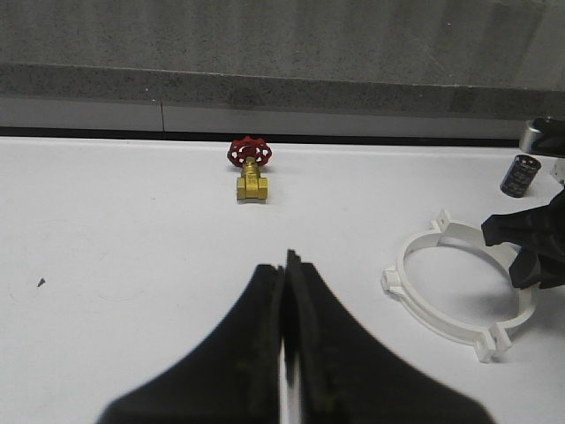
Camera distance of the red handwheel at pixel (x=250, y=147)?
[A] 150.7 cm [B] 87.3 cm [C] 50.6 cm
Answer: C
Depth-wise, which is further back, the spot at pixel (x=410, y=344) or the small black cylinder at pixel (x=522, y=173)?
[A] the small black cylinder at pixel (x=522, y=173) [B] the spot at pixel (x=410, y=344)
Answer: A
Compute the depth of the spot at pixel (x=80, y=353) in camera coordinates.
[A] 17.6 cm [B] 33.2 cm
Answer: B
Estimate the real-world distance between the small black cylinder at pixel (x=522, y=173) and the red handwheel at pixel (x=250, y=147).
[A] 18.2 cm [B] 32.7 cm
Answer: B
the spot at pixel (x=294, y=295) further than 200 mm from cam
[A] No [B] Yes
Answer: A
